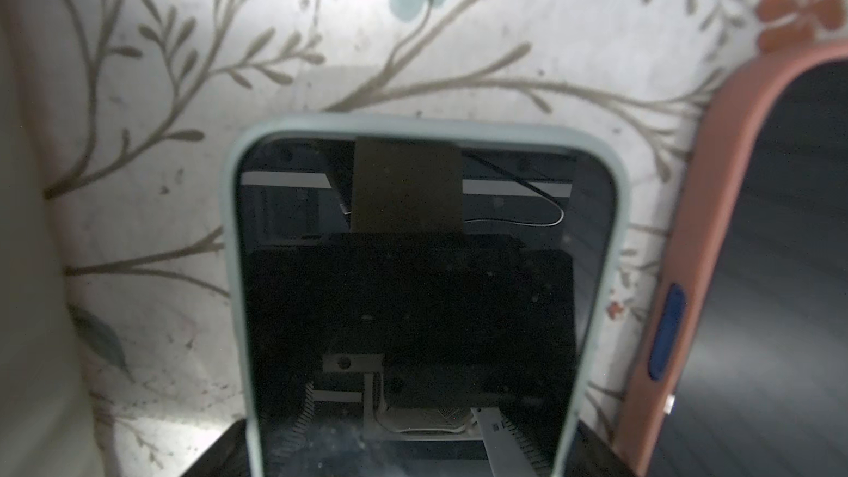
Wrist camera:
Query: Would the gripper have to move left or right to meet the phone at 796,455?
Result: right
